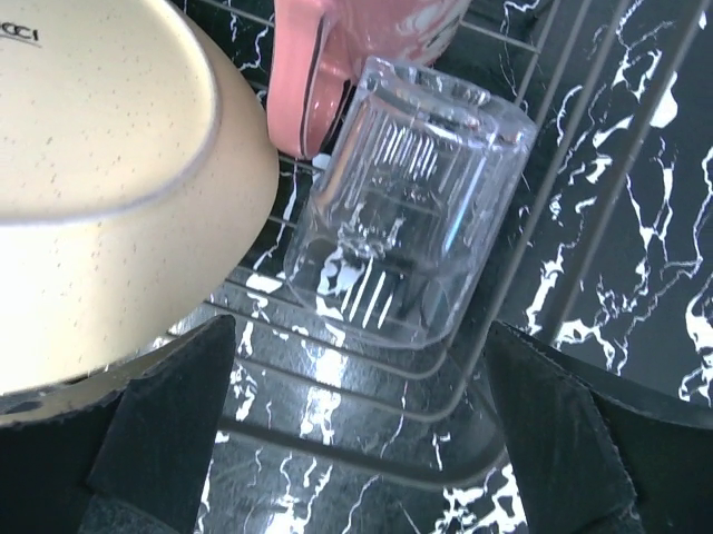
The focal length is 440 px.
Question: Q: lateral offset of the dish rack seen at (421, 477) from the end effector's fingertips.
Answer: Roughly 40 millimeters to the right for the dish rack seen at (421, 477).

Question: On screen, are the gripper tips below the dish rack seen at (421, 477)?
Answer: No.

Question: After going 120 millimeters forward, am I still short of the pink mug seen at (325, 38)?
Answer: No.

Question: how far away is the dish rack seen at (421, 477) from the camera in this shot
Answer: Approximately 274 millimeters.

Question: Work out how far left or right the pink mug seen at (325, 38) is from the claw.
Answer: 9 millimeters to the left, roughly.

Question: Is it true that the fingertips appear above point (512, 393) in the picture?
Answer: Yes.

